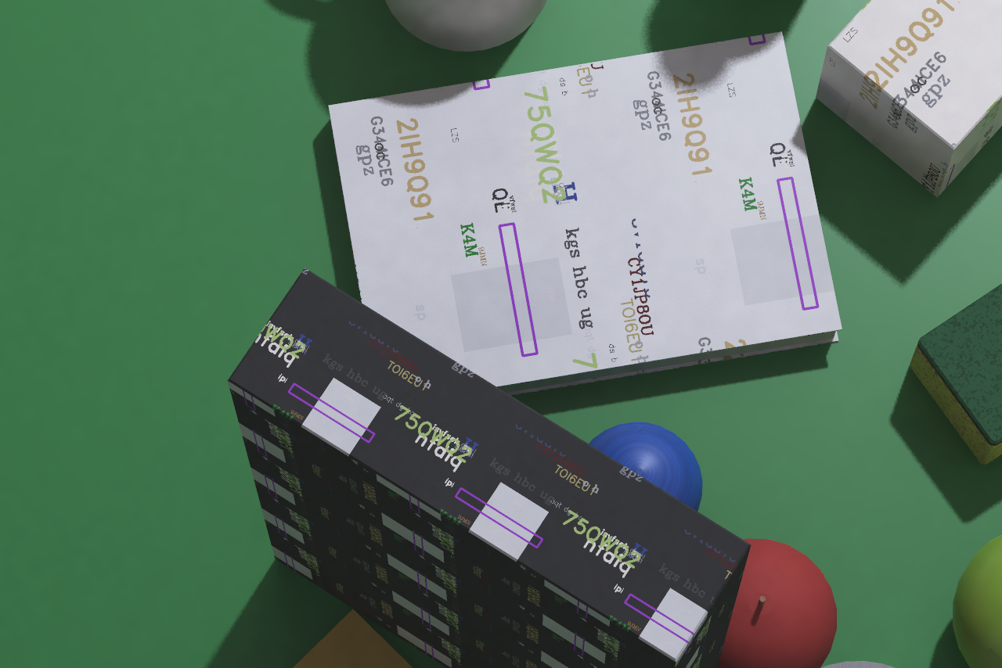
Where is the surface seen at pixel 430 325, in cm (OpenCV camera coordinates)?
(-3.1, -0.4, 175.1)

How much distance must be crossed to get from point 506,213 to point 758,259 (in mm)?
114

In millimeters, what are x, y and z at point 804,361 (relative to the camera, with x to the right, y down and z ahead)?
(135, 12, 1767)

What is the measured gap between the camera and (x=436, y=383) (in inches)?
56.89

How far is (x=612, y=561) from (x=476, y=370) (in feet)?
1.080

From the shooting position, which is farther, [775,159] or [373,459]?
[775,159]

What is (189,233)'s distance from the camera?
1.784 m

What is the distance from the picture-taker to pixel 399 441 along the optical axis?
56.66 inches

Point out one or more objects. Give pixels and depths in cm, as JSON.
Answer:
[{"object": "box", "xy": [466, 505], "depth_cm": 143.3}]

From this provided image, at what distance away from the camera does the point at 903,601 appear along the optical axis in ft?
5.703

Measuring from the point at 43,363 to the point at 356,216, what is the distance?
0.154 metres

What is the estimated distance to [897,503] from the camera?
1.750 meters

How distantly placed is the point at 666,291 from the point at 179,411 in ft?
0.731

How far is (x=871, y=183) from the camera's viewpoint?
178.9 centimetres

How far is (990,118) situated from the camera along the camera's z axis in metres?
1.746

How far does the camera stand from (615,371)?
176.0cm

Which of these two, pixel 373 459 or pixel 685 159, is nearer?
pixel 373 459

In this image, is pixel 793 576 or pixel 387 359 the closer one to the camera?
pixel 387 359
